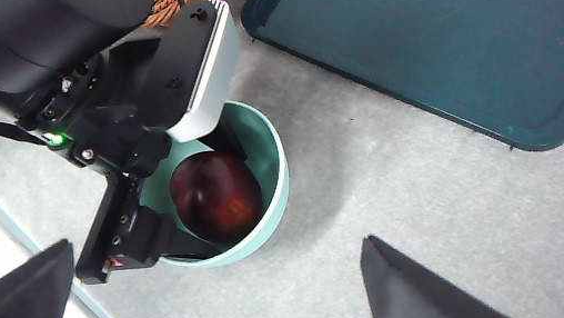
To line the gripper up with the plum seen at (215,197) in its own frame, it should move 0.2 centimeters left and 8.0 centimeters down.
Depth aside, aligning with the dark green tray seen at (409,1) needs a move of 14.6 centimeters right and 2.7 centimeters up.
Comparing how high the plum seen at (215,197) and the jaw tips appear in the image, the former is higher.
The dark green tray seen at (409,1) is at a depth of 38.5 centimeters.
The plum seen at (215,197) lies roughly 19.3 centimeters from the fingertips.
